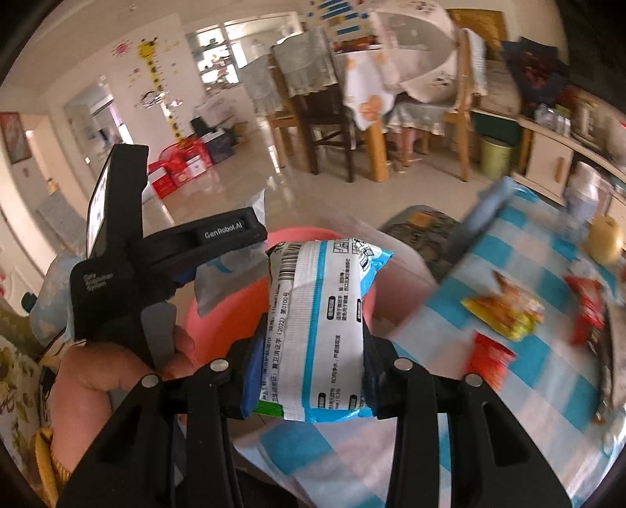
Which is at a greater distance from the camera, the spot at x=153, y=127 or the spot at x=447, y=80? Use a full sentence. Of the spot at x=153, y=127 and the spot at x=447, y=80, the one with the larger depth is the spot at x=153, y=127.
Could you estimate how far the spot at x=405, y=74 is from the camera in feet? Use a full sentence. In this image, the depth of the spot at x=405, y=74 is roughly 3 feet.
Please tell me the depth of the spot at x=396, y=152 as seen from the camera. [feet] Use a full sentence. Seen from the camera, the spot at x=396, y=152 lies at a depth of 5 feet.
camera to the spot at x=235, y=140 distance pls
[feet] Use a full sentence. The camera is separated from the spot at x=235, y=140 by 9 feet.
